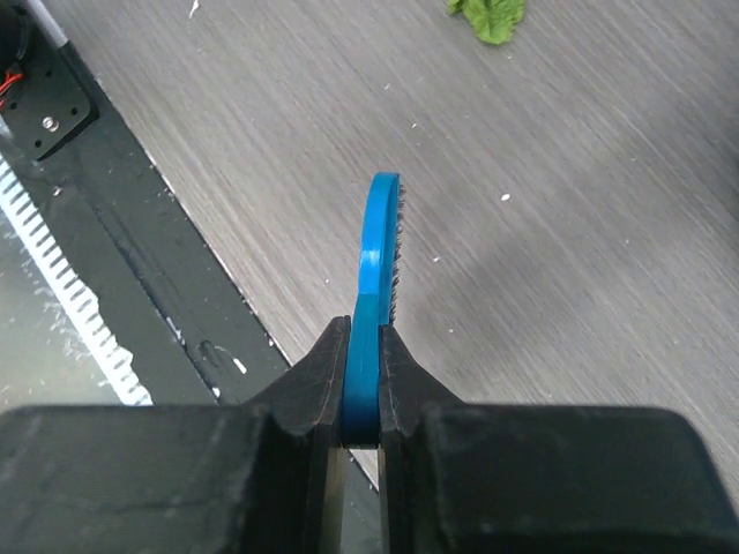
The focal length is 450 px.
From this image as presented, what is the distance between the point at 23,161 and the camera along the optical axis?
365mm

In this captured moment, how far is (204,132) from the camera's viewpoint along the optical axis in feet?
1.123

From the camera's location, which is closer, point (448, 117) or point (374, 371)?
point (374, 371)

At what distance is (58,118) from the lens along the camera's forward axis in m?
0.356

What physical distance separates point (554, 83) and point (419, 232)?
13.3 centimetres

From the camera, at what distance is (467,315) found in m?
0.305

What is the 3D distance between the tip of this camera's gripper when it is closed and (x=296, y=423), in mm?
81

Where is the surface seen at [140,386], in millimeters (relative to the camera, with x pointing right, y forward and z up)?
(-176, 342, -84)

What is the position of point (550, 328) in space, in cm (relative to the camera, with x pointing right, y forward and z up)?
(11.7, 29.5, -3.4)

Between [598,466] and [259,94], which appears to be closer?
[598,466]

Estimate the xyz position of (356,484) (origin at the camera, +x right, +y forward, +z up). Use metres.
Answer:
(-0.010, 0.314, -0.145)

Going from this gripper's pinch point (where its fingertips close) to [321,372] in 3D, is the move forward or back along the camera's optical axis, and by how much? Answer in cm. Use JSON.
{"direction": "back", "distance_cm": 5.2}

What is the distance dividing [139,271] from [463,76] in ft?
0.917

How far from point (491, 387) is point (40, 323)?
0.352m

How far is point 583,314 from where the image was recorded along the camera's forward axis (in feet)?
0.957

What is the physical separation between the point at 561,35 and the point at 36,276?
0.433m

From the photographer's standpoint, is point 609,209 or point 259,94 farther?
point 259,94

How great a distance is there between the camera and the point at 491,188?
0.304m

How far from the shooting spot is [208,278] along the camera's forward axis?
1.106ft

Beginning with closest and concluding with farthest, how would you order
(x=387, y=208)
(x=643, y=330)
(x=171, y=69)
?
(x=387, y=208) < (x=643, y=330) < (x=171, y=69)

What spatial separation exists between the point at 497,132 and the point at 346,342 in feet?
0.770

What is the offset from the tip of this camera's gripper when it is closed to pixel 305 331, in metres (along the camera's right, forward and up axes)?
(-0.044, 0.174, -0.022)

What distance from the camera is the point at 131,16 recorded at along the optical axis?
1.170 feet

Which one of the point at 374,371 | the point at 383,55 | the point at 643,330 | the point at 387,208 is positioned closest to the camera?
the point at 374,371

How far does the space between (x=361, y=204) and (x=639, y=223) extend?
0.182 metres

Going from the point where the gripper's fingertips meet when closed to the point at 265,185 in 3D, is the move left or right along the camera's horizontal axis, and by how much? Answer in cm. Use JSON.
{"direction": "left", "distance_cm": 7.5}

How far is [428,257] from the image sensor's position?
0.310m
